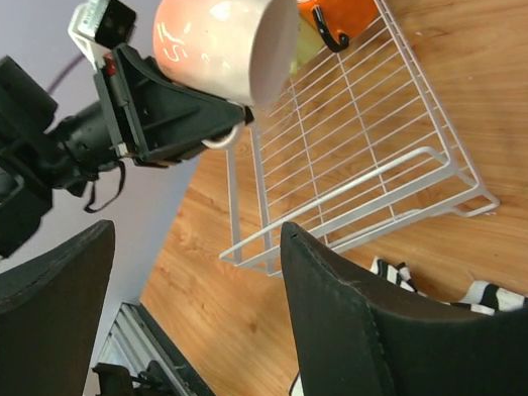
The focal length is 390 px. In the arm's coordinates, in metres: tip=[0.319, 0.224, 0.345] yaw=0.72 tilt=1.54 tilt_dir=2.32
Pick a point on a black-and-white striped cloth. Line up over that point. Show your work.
Black-and-white striped cloth: at (486, 298)
Going straight down, the gripper lands at: (510, 364)
Offset right in the image ≈ 0.006 m (measured in the arm's xy plane; from this camera angle, the point appears left of the landing spot)
Offset up in the image ≈ 0.051 m
Image right, in the arm's axes = (cos(yaw), sin(yaw)) = (cos(0.72), sin(0.72)) = (0.752, 0.659)
Image up, in the arm's axes = (-sin(yaw), cos(yaw)) = (-0.659, 0.752)
Move = offset right · image right + offset up · image up = 0.006 · (0.752, 0.659) + 0.051 · (-0.659, 0.752) = (-0.029, 0.042) m
Goal = tip + move = (0.319, 0.224) + (-0.029, 0.042) = (0.290, 0.266) m
Distance to move = √((-0.029)² + 0.042²) = 0.051 m
Lined up to begin with (within 0.02 m)? 0.051 ≥ 0.02, so no
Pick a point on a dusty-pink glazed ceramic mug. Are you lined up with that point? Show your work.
Dusty-pink glazed ceramic mug: at (223, 35)
Going straight down, the gripper lands at: (510, 364)
Offset right in the image ≈ -0.007 m
Offset up in the image ≈ 0.165 m
Image right, in the arm's axes = (cos(yaw), sin(yaw)) = (cos(0.72), sin(0.72)) = (0.752, 0.659)
Image up, in the arm's axes = (-sin(yaw), cos(yaw)) = (-0.659, 0.752)
Move = offset right · image right + offset up · image up = -0.007 · (0.752, 0.659) + 0.165 · (-0.659, 0.752) = (-0.114, 0.119) m
Goal = tip + move = (0.319, 0.224) + (-0.114, 0.119) = (0.205, 0.343) m
Distance to move = √((-0.114)² + 0.119²) = 0.165 m
Lined up (within 0.02 m)? 0.165 ≥ 0.02, so no
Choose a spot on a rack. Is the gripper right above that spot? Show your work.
Rack: at (360, 157)
Going straight down, the gripper lands at: (510, 364)
Offset right in the image ≈ -0.067 m
Offset up in the image ≈ 0.266 m
Image right, in the arm's axes = (cos(yaw), sin(yaw)) = (cos(0.72), sin(0.72)) = (0.752, 0.659)
Image up, in the arm's axes = (-sin(yaw), cos(yaw)) = (-0.659, 0.752)
Move = offset right · image right + offset up · image up = -0.067 · (0.752, 0.659) + 0.266 · (-0.659, 0.752) = (-0.226, 0.156) m
Goal = tip + move = (0.319, 0.224) + (-0.226, 0.156) = (0.093, 0.380) m
Distance to move = √((-0.226)² + 0.156²) = 0.275 m
Lined up (within 0.02 m)? 0.275 ≥ 0.02, so no
